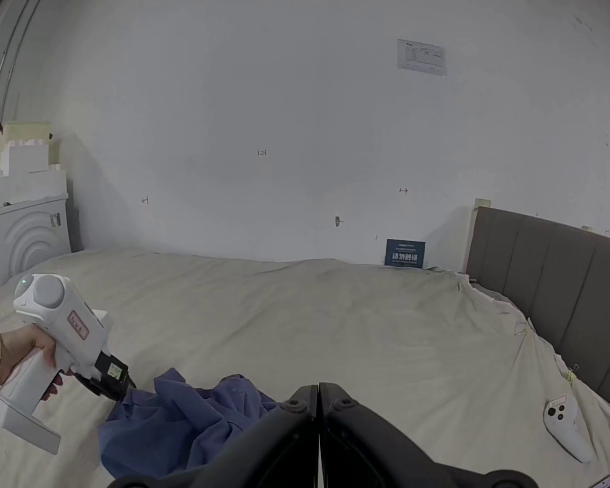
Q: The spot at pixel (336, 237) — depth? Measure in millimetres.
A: 1133 millimetres
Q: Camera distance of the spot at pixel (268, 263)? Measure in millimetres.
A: 1070 millimetres
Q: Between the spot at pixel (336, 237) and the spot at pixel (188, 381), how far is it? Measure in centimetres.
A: 86.6 centimetres
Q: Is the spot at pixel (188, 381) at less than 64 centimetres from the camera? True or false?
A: true
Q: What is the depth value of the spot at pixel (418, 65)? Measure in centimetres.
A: 92.5 centimetres
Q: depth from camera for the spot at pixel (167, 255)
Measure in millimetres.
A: 1150 millimetres
